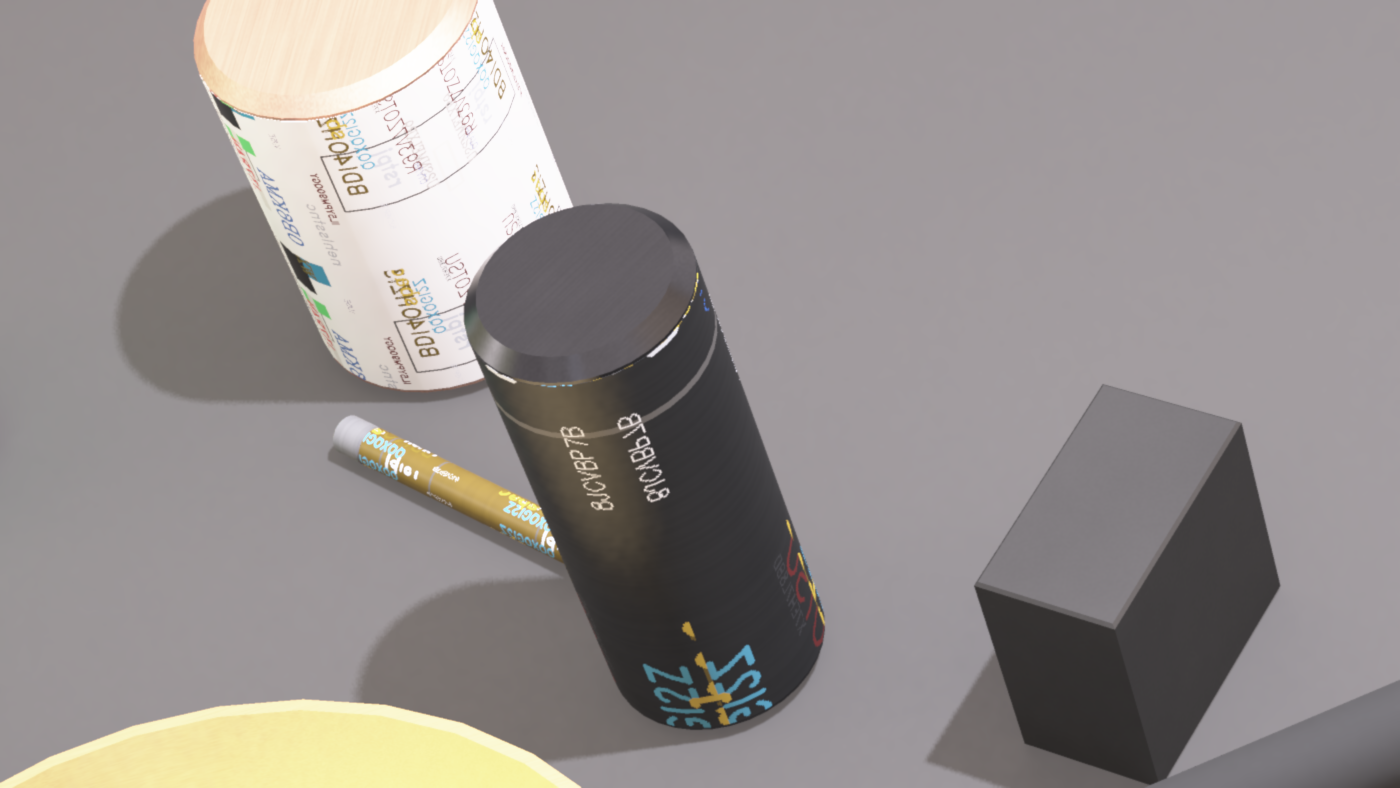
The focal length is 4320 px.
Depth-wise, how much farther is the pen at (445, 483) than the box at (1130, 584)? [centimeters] 14.2 cm
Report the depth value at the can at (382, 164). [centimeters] 105.6 cm
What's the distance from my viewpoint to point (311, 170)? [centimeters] 105.8 cm
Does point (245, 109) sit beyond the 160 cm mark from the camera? no
